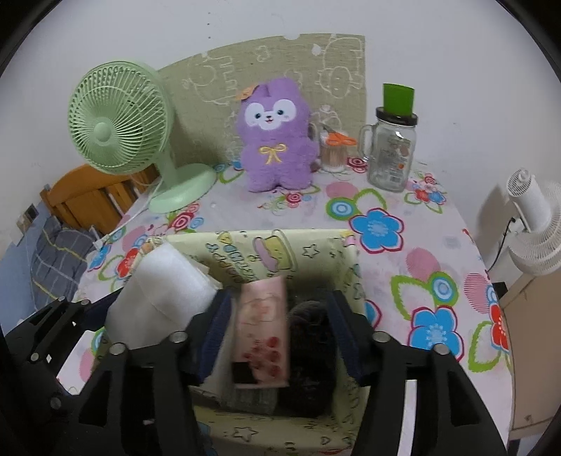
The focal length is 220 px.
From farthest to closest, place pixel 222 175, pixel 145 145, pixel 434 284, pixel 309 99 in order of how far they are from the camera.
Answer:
pixel 222 175 → pixel 309 99 → pixel 145 145 → pixel 434 284

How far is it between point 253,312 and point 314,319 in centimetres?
5.0

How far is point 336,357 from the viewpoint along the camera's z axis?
143 millimetres

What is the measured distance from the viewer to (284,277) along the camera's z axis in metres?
0.200

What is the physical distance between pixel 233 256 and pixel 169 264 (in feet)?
0.211

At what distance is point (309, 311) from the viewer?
0.517ft

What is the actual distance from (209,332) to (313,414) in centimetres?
11.3

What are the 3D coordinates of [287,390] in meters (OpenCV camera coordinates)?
(0.006, 0.113, 0.134)

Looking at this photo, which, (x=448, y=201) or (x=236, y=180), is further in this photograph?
(x=236, y=180)

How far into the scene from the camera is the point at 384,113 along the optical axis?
0.858 ft

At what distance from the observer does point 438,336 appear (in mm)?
170

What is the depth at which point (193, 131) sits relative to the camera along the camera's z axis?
448 mm

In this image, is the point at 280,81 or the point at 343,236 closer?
the point at 343,236

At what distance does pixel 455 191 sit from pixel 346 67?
432mm

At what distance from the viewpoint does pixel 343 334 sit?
0.275 ft

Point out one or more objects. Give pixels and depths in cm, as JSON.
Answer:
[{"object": "pink packet", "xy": [261, 315], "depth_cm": 16.2}]

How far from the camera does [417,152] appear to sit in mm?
401

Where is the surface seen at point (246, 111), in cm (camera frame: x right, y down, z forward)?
(-5.8, -23.3, 33.7)
